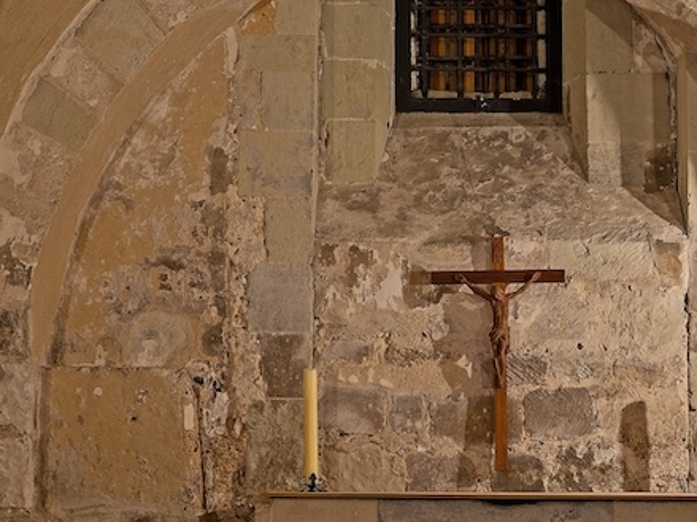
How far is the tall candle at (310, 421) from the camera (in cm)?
580.5
